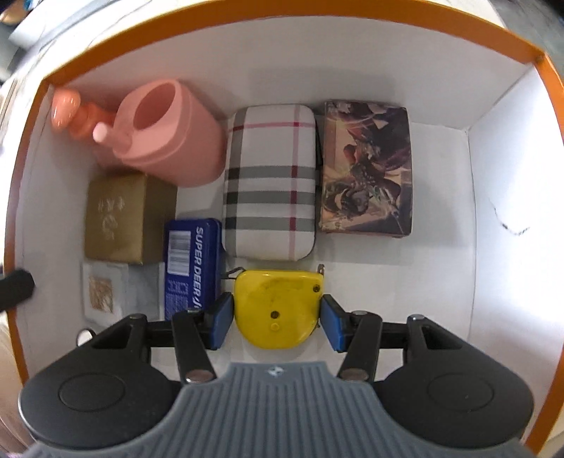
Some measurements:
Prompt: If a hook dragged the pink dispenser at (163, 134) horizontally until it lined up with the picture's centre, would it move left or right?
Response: right

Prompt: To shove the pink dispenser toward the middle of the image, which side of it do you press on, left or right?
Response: left

